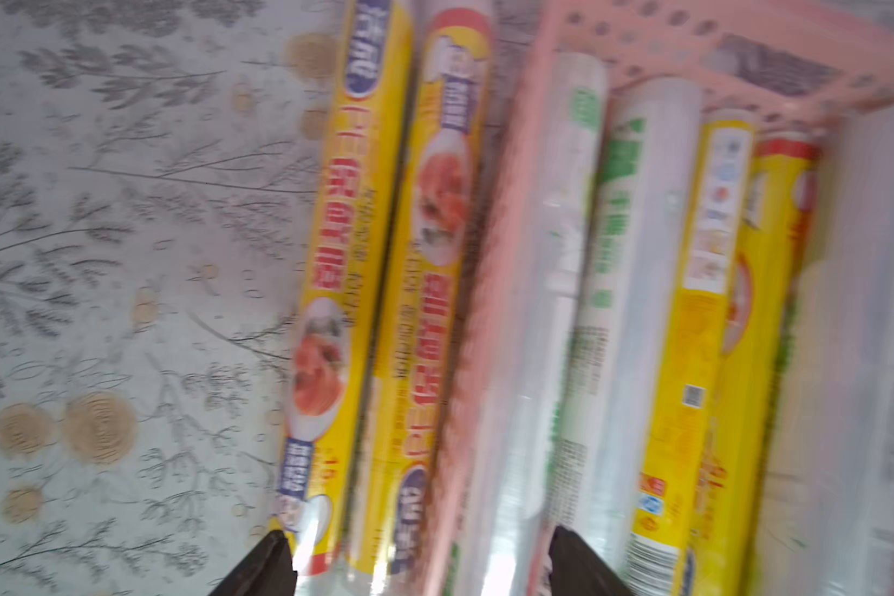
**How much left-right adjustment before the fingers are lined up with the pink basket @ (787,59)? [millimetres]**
180 to the right

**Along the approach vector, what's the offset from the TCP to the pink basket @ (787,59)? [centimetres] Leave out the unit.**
15.9

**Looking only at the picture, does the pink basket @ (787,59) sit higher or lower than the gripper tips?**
higher

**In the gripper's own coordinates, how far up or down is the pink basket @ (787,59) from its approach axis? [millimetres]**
122 up

